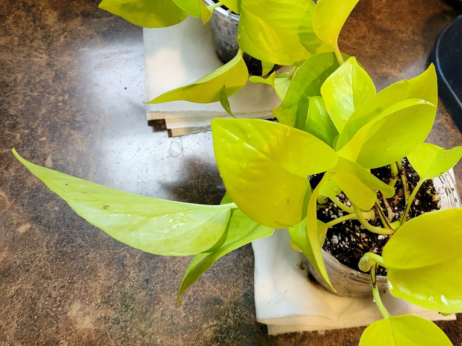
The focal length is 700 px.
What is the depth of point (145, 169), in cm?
50.4
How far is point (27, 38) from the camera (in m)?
0.558
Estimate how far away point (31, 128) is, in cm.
51.3
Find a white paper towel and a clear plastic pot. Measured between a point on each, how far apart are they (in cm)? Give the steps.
White paper towel: at (307, 297), depth ≈ 45.1 cm
Clear plastic pot: at (361, 279), depth ≈ 40.9 cm
Difference in the image plane ≈ 3.8 cm
Depth difference = 45.1 - 40.9 = 4.2 cm
Distance = √(difference in the image plane² + depth difference²) = √(3.8² + 4.2²) = 5.7 cm
